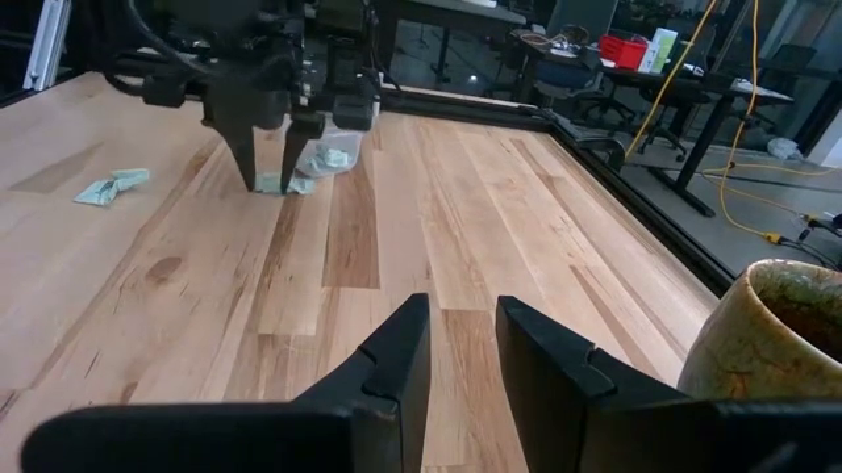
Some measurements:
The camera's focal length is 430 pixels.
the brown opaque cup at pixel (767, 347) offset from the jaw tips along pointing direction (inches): 2
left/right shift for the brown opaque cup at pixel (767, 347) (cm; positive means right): 13
